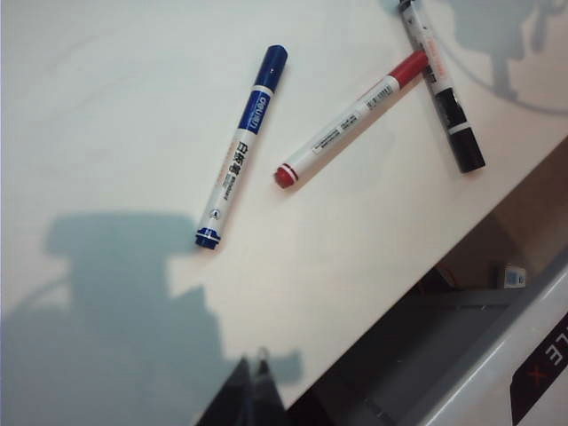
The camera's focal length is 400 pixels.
can u tell if the blue marker at [209, 230] is left or right of gripper
Answer: Left
How far must the jaws travel forward to reach the level of the black marker at [462, 139]? Round it.
Answer: 23 centimeters
Is the gripper going to be short of the red cap at [409, 68] even after moving 30 centimeters in the direction it points? Yes or no?
Answer: No
sideways move needed to align with the black marker at [462, 139]? Round it.
Answer: 13 centimeters right
Which way should you move, and how far in each direction, so you point directly at the red cap at [409, 68]? Round it.
Answer: 9 centimeters right / 3 centimeters up
how far forward along the gripper's axis is the blue marker at [209, 230] relative to the finger tips
Round it.
Answer: 15 centimeters
